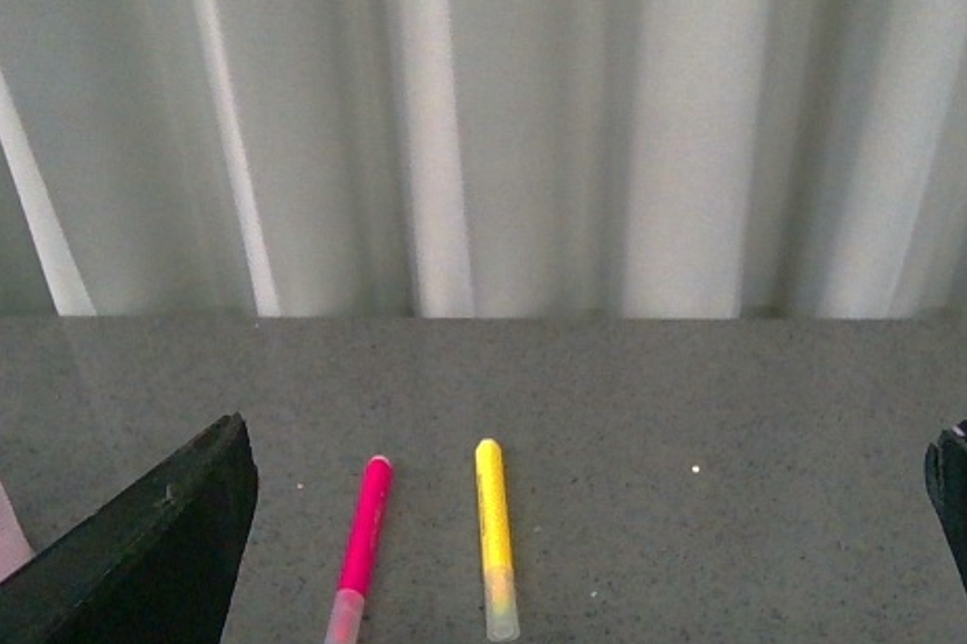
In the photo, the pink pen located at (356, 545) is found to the left of the gripper.
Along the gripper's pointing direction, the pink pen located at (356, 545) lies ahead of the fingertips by 0.230 metres.
